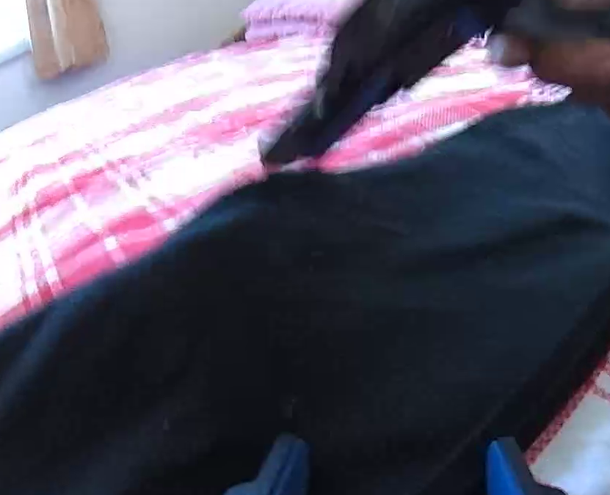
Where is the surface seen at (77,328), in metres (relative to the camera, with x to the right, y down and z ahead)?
(-0.081, 0.024, 0.142)

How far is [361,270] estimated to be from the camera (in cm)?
17.4

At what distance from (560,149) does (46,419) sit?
11.96 inches

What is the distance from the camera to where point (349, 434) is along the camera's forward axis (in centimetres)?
12.1

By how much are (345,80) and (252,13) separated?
5.197 ft

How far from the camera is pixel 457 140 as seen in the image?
267 mm

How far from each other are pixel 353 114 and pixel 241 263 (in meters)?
0.084

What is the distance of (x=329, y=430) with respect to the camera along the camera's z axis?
0.123 meters

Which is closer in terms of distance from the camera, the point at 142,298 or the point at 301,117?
the point at 142,298

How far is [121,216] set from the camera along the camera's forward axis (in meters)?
0.285

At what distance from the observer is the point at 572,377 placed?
5.21 inches

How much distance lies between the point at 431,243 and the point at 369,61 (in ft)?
0.266

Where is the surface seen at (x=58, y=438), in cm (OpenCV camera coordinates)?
(-8.2, 5.5, 11.9)

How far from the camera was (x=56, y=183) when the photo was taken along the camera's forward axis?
400mm

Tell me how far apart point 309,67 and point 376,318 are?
0.646 meters

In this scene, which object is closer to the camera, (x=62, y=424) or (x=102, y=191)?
(x=62, y=424)

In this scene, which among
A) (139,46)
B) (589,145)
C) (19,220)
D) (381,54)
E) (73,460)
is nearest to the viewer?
(73,460)

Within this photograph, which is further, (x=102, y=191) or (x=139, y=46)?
(x=139, y=46)

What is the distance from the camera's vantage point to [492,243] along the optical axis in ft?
0.609

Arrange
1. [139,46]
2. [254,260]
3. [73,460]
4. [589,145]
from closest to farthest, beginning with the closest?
[73,460] → [254,260] → [589,145] → [139,46]

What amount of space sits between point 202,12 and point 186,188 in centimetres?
230.0

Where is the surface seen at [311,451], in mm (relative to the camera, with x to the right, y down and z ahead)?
(0, 57, 118)

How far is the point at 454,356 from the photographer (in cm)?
14.0
